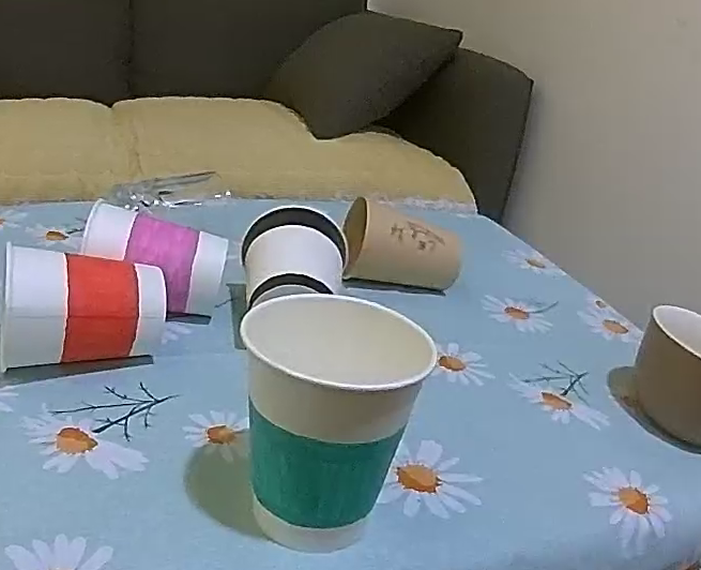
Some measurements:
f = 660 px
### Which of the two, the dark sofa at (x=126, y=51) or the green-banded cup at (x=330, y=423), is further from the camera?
the dark sofa

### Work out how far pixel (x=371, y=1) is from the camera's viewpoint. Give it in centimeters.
approximately 166.5 cm

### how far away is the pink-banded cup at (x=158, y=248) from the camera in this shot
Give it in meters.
approximately 0.404 m

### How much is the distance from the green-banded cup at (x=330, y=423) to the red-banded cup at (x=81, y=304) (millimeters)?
approximately 173 mm

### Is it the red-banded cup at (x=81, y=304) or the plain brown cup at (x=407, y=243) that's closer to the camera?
the red-banded cup

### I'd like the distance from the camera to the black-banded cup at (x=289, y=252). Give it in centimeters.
approximately 41.3 cm

